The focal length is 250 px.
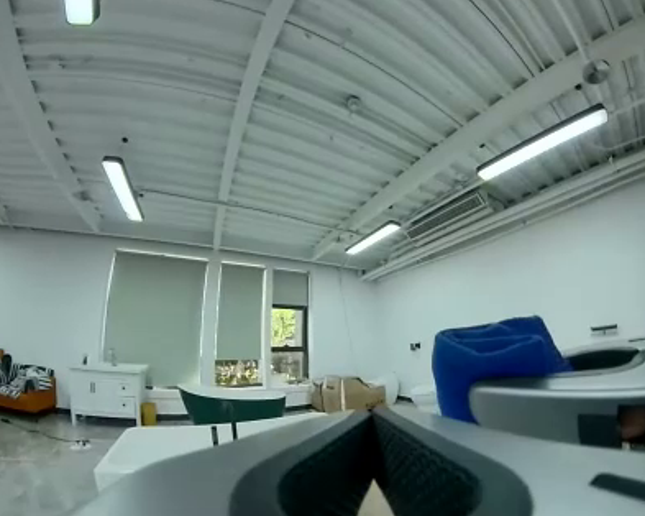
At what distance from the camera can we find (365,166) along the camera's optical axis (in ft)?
8.529

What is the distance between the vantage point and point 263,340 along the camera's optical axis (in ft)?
14.113

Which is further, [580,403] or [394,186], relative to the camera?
[394,186]

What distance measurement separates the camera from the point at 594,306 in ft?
5.522

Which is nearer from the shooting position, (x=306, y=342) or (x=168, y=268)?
(x=168, y=268)

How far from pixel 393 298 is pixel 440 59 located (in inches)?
159.37

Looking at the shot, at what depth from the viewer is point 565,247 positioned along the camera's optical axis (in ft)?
6.993

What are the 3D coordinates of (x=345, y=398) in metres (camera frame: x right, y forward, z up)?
(0.268, 3.129, -1.949)

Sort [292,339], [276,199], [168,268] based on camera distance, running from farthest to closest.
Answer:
[292,339] > [168,268] > [276,199]

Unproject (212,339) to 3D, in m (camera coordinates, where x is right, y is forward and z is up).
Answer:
(-1.854, 3.937, -1.299)

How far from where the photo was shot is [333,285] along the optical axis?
4.968 m

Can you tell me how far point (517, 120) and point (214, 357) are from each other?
4.958m

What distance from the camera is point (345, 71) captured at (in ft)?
5.326

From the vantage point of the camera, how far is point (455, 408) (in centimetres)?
10.8

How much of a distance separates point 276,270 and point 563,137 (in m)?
4.526

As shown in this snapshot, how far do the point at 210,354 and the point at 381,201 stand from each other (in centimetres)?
353.0

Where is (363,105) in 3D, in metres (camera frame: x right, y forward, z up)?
(0.294, 1.890, 1.254)

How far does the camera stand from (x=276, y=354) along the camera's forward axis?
4416mm

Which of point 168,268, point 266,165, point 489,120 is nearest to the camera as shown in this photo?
point 489,120

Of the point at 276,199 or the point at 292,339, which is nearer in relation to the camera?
the point at 276,199

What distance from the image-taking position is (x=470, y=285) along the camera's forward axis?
3280 millimetres

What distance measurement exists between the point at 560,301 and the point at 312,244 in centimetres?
394.5

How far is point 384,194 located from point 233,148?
1.695 meters
